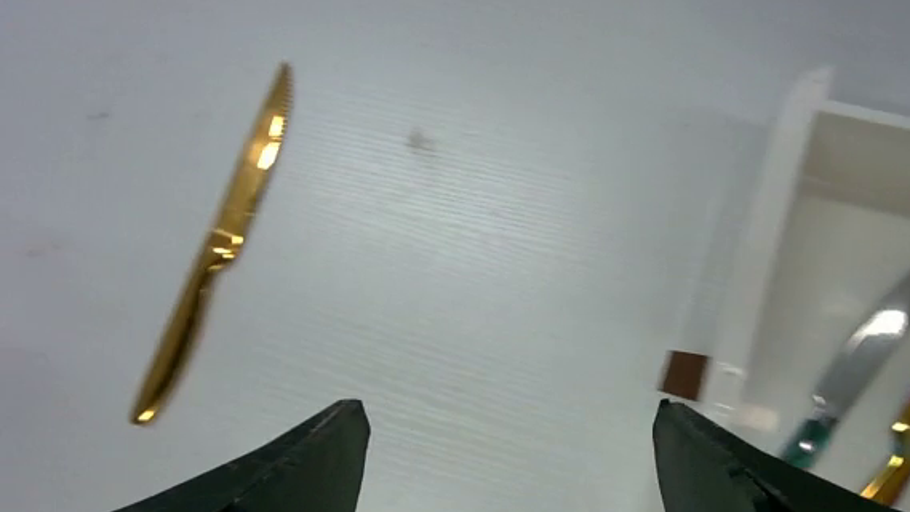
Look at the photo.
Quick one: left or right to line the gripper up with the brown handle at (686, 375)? Right.
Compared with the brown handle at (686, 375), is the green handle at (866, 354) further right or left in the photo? Right.
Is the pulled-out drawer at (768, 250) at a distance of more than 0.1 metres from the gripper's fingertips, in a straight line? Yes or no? Yes.
